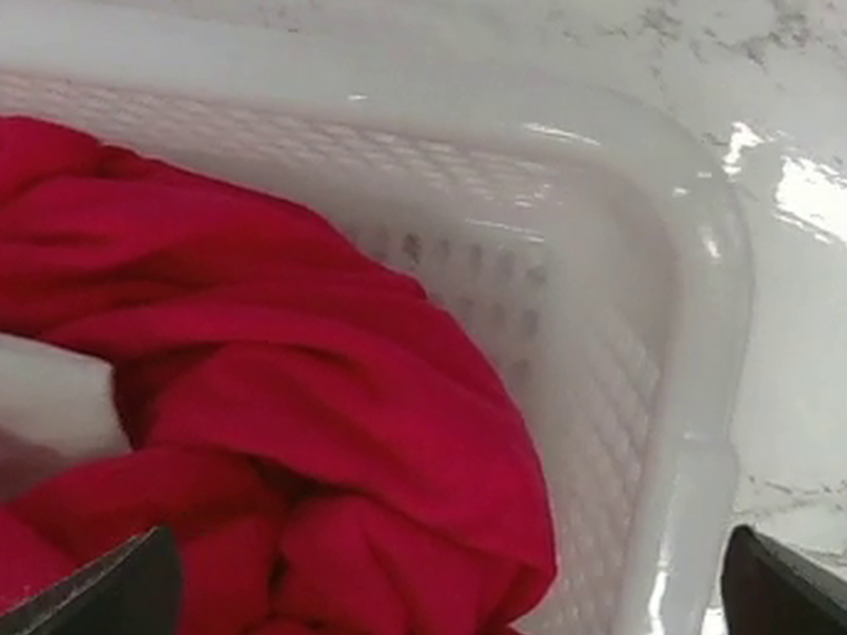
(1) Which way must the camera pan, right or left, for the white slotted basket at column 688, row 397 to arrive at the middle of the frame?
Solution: Right
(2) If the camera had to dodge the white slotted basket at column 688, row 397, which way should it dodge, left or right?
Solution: Left
